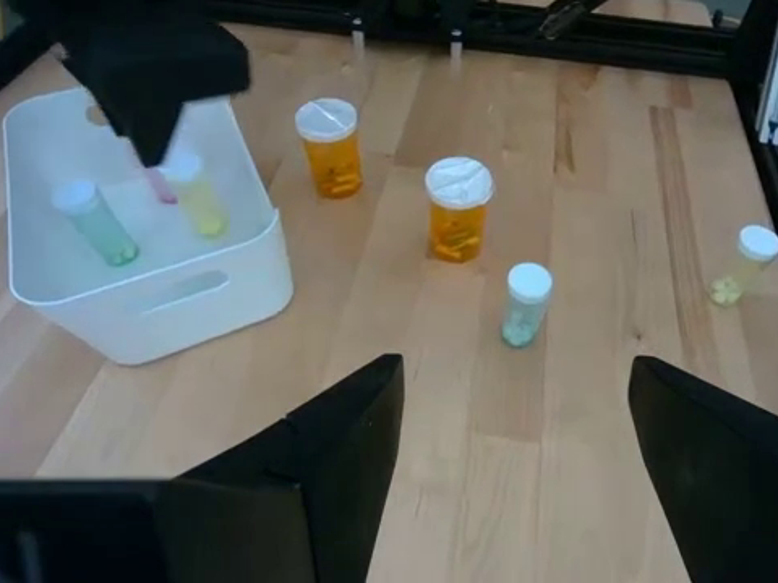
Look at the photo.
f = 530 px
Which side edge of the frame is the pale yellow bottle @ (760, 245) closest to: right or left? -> right
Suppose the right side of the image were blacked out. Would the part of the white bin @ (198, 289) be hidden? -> no
